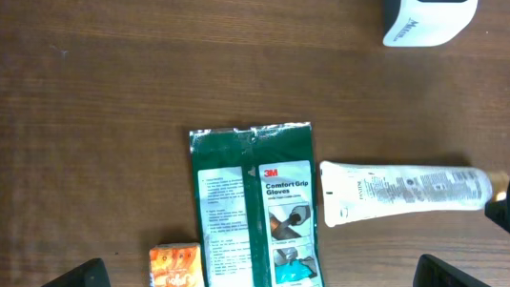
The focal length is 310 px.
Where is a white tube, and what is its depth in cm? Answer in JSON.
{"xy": [370, 192], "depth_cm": 35.4}
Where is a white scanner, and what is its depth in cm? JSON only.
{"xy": [427, 16], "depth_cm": 33.8}
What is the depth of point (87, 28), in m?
0.35
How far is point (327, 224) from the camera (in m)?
0.37
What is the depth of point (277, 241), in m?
0.35
